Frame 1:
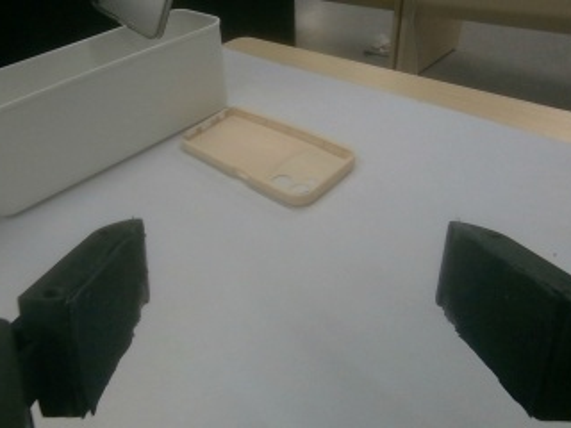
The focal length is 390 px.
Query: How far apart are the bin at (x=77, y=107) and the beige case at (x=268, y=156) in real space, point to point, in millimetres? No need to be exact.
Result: Close to 173 millimeters.
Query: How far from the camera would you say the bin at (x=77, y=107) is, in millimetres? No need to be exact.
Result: It's 321 millimeters away.
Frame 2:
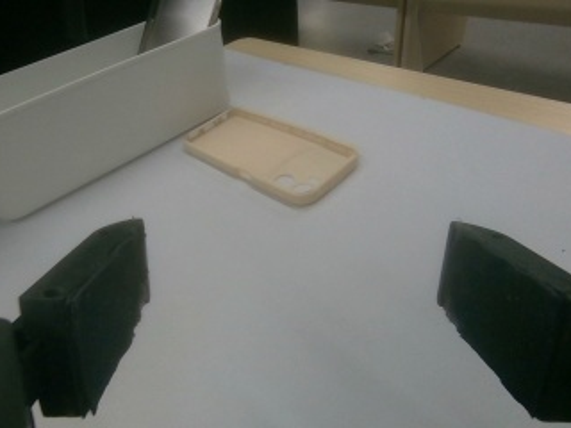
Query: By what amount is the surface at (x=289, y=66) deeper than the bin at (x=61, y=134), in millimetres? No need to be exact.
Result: About 193 millimeters.
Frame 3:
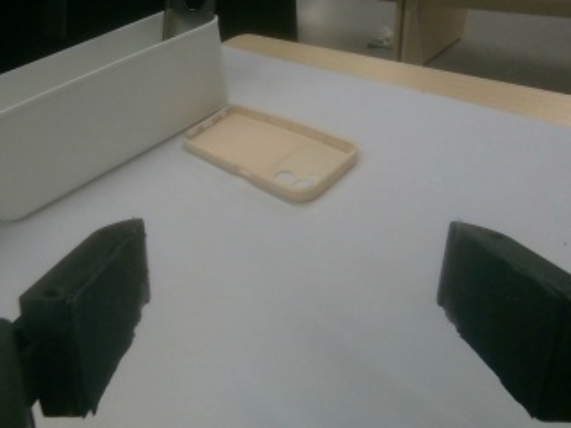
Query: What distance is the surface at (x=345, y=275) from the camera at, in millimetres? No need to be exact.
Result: The camera is 256 millimeters from the surface at (x=345, y=275).
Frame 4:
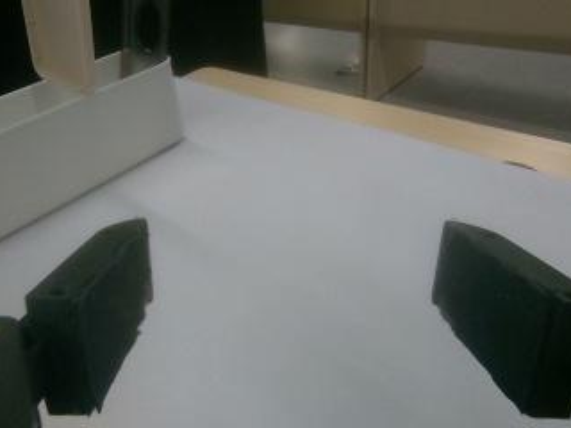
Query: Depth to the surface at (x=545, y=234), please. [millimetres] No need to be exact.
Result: Maybe 295 millimeters.
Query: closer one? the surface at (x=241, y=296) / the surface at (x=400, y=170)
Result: The surface at (x=241, y=296) is closest.
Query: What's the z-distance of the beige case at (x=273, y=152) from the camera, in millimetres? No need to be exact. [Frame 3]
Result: Close to 366 millimeters.
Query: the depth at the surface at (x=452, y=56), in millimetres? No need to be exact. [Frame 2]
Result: I'd say 2070 millimeters.
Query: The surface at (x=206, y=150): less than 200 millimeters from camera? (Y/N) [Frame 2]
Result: N.
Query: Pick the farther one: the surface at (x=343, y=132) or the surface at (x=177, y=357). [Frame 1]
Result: The surface at (x=343, y=132) is the more distant one.
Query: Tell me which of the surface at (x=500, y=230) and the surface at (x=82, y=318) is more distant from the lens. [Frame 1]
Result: The surface at (x=500, y=230) is farther.
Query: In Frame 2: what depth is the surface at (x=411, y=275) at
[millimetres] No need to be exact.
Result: Somewhere near 254 millimeters.
